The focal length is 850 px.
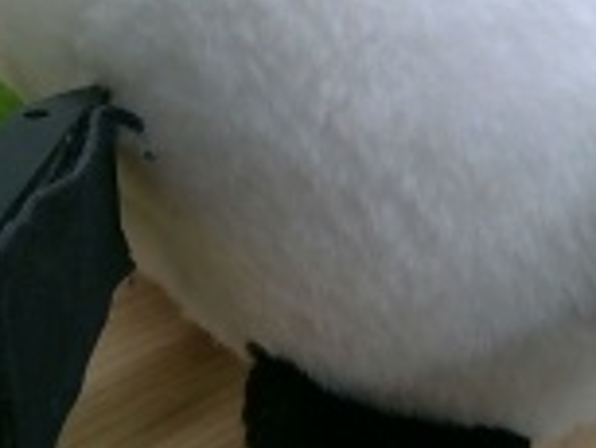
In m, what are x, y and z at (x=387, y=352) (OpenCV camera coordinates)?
(0.012, 0.017, 0.117)

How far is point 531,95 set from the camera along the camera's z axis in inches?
4.12

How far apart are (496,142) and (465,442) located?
0.152 feet

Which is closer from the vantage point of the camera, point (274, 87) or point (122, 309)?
point (274, 87)

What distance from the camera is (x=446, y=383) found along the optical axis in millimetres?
119

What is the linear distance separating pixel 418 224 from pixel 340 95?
0.76 inches

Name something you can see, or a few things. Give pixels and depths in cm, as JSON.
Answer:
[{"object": "plush panda", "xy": [418, 17], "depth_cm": 10.2}]

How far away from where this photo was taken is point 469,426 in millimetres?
126

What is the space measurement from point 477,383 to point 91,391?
0.248ft

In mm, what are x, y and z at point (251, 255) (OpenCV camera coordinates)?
(-6, 4, 116)

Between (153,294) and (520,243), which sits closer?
(520,243)

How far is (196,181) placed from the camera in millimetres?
111

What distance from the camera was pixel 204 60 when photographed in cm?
10.6

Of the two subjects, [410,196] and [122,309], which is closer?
[410,196]

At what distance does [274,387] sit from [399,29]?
0.187 ft

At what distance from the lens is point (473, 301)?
0.112 m

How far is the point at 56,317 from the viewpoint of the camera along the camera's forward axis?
0.079 m

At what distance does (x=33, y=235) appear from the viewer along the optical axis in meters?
0.073
